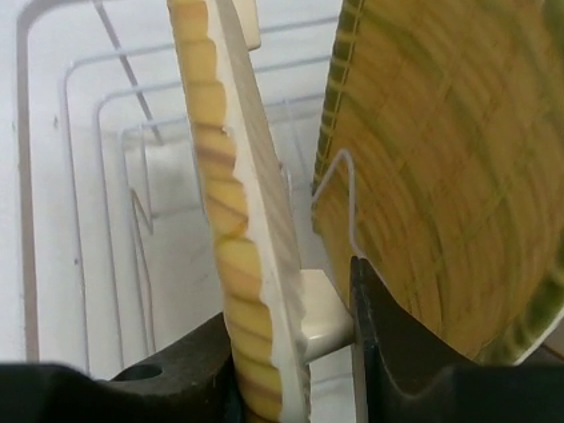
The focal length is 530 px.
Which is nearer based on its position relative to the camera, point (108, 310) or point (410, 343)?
point (410, 343)

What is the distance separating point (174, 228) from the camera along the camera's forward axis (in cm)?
32.7

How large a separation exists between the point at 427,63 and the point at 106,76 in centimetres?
25.8

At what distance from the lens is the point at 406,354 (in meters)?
0.081

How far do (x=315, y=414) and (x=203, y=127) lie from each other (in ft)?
0.757

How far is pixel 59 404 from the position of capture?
41 millimetres

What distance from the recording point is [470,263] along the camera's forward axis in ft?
0.570

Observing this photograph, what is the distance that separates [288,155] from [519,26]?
0.751 ft

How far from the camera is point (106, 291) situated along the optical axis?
313mm

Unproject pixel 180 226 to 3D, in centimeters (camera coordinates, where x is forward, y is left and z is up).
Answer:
(32.7, 6.0, -0.9)

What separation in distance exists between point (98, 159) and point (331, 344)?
275 millimetres

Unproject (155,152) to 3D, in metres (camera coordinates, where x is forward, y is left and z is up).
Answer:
(0.349, 0.081, 0.038)

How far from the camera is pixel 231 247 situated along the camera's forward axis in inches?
3.29

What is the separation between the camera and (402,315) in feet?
0.330

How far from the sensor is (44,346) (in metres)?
0.301

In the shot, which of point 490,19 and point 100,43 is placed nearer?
point 490,19
